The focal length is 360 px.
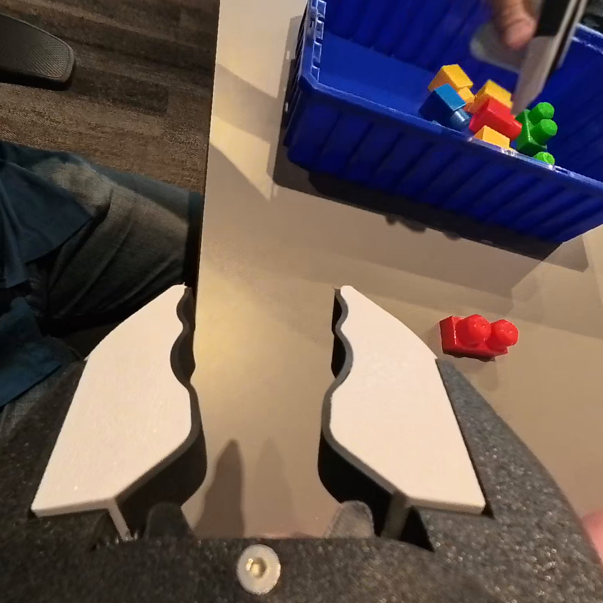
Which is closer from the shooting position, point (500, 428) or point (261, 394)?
point (500, 428)

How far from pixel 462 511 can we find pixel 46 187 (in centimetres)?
51.9

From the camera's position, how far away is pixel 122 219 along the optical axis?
0.48 metres

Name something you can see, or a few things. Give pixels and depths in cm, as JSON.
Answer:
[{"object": "bin", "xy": [422, 164], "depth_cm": 39.7}, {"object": "tabletop", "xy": [257, 235], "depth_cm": 36.2}]

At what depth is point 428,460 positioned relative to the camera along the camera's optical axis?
0.228 ft

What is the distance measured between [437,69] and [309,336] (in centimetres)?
46.1

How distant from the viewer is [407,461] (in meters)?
0.07

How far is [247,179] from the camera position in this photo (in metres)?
0.38

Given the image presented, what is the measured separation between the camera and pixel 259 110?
421 mm

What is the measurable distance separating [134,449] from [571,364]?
0.50m

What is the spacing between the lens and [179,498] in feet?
0.23

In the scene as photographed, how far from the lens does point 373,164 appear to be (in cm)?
40.2

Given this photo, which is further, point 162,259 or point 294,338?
point 162,259

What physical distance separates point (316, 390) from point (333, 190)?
0.22m

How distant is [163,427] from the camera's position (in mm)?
71

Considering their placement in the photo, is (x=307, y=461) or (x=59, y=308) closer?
(x=307, y=461)

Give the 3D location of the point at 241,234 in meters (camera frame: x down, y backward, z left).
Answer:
(-0.066, -0.356, 0.062)

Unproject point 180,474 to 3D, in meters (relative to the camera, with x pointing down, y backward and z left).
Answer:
(0.034, -0.068, 0.024)
